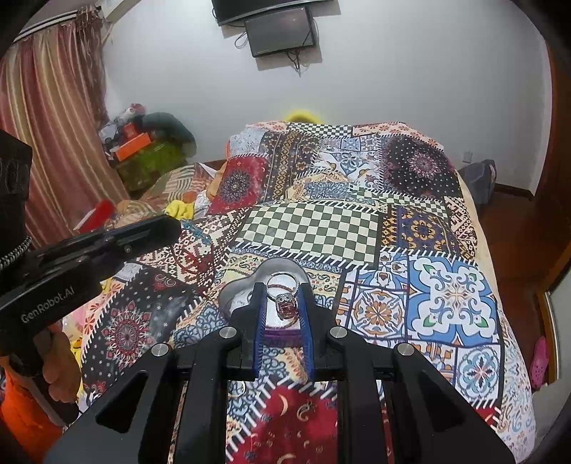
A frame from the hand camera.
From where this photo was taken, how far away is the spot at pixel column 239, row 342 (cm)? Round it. Depth: 8 centimetres.
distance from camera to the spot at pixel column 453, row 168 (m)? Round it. Its depth is about 0.50 metres.
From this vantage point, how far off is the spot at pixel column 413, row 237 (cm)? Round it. About 29 centimetres.
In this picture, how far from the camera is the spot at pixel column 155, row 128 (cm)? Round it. Approximately 132 centimetres.
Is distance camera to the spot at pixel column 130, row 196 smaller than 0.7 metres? no
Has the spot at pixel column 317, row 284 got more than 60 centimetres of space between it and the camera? no
